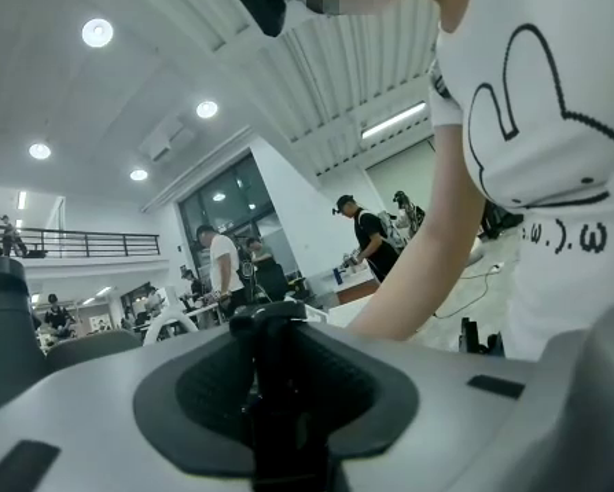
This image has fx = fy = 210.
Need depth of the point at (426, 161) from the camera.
4363 millimetres
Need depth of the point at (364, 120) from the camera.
3052 millimetres
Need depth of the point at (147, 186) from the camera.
5242 millimetres
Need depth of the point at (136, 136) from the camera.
3570 millimetres
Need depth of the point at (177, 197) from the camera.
5790 millimetres
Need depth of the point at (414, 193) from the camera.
4468 millimetres
